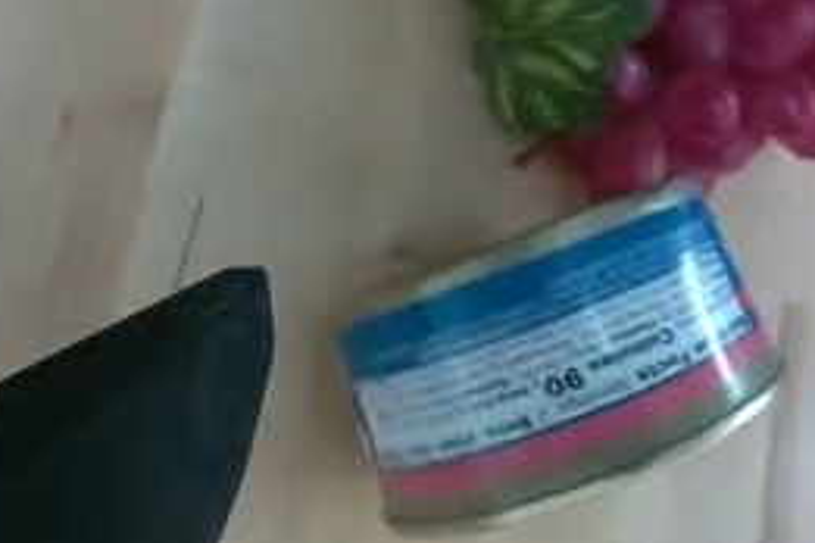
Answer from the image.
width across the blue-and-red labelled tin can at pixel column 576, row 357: 41 mm
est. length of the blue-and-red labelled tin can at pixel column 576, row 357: 71 mm
